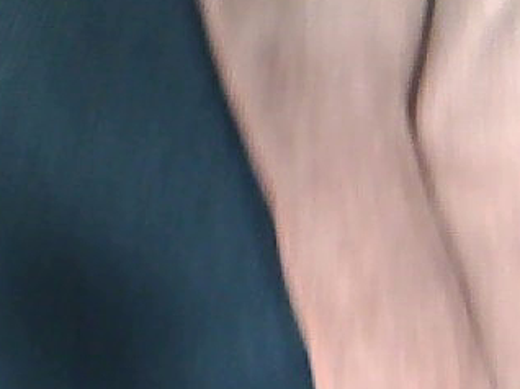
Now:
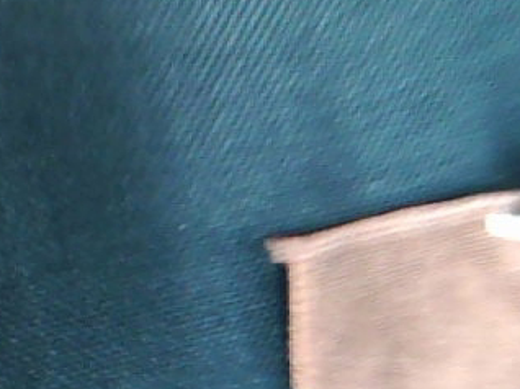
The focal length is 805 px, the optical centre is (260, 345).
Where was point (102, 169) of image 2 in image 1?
out of view
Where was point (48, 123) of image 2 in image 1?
out of view
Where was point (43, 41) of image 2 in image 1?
out of view
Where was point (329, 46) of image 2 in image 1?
out of view
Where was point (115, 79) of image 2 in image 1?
out of view
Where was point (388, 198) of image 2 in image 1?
out of view
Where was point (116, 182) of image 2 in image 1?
out of view
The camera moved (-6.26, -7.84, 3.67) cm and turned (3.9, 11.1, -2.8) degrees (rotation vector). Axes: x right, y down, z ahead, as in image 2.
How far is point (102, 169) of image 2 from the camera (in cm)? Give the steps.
In image 1: out of view, so can't triangulate
Depth: about 15.4 cm
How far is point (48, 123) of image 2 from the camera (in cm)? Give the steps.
In image 1: out of view, so can't triangulate
Depth: about 15.0 cm
